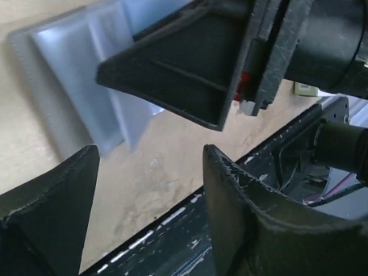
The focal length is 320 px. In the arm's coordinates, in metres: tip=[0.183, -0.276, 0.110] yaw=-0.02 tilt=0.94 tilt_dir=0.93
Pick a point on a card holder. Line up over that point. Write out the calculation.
Card holder: at (78, 80)
Where the gripper would land: (68, 121)
Gap right in the image ≈ 0.004 m
Gap up in the image ≈ 0.030 m
Image right, in the arm's axes = (cos(yaw), sin(yaw)) = (cos(-0.02), sin(-0.02)) = (1.000, -0.020)
Image up, in the arm's axes = (-sin(yaw), cos(yaw)) = (0.020, 1.000)
Move = gap right × image right + gap up × image up = 0.004 × (1.000, -0.020) + 0.030 × (0.020, 1.000) = (0.005, 0.030) m
New position = tip + move = (0.183, -0.276) + (0.005, 0.030) = (0.188, -0.246) m
Distance to move = √(0.005² + 0.030²) = 0.030 m
Lined up to begin with (within 0.02 m)? 0.030 ≥ 0.02, so no
